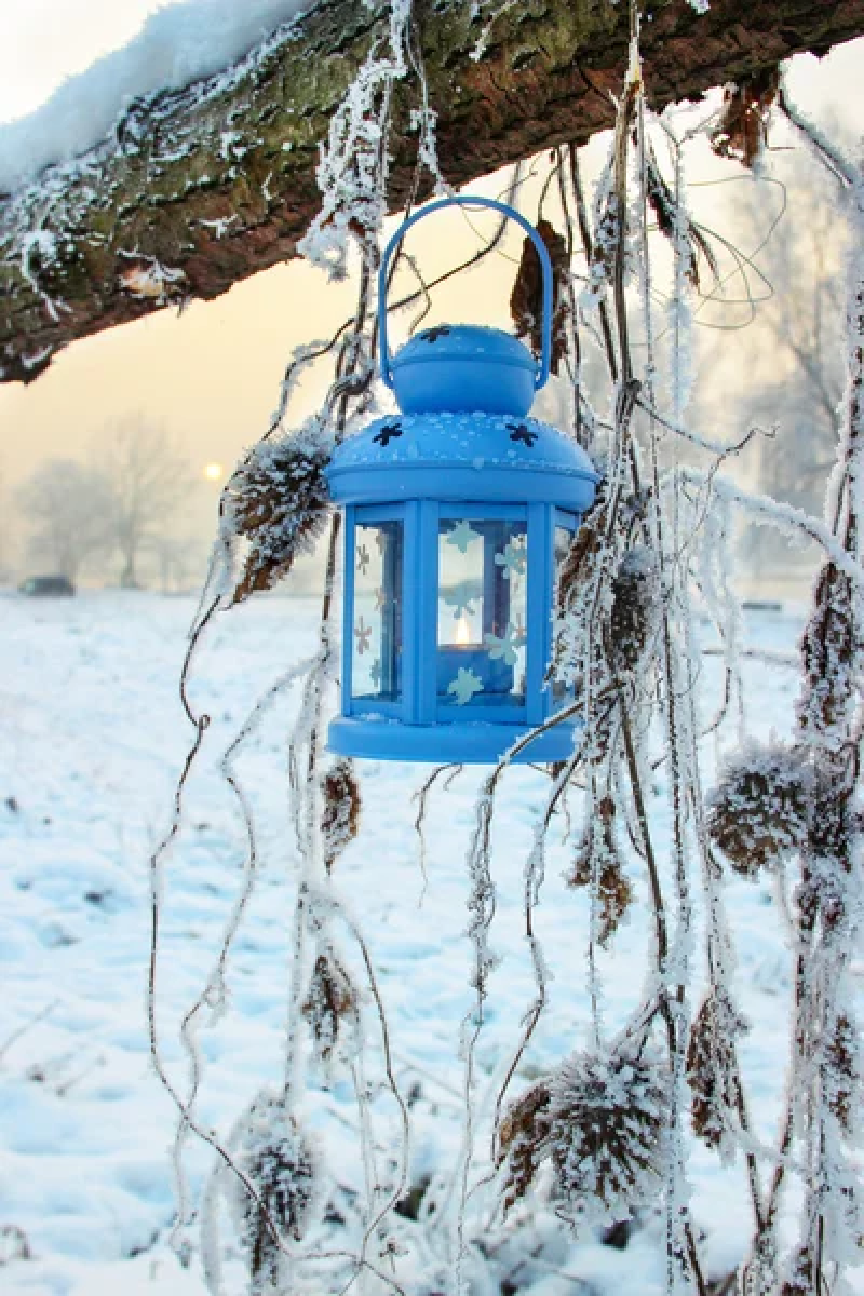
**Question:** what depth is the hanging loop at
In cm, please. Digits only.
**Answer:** 56.8

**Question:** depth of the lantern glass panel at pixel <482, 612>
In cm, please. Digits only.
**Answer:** 59.6

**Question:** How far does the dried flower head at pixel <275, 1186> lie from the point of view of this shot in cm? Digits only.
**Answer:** 57.3

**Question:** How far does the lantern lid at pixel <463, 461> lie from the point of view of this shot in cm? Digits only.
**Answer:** 55.4

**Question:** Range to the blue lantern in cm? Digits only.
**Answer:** 58.1

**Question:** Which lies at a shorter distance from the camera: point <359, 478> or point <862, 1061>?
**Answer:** point <862, 1061>

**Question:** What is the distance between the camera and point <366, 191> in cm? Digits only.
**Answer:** 55.6

